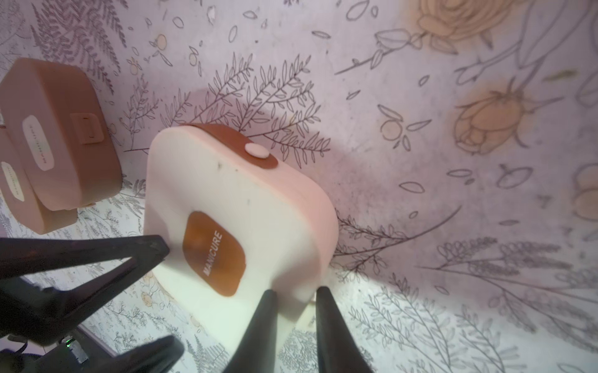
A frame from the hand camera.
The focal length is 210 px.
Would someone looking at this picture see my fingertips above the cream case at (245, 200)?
no
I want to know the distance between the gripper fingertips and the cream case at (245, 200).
0.049 meters
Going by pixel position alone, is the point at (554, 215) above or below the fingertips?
above
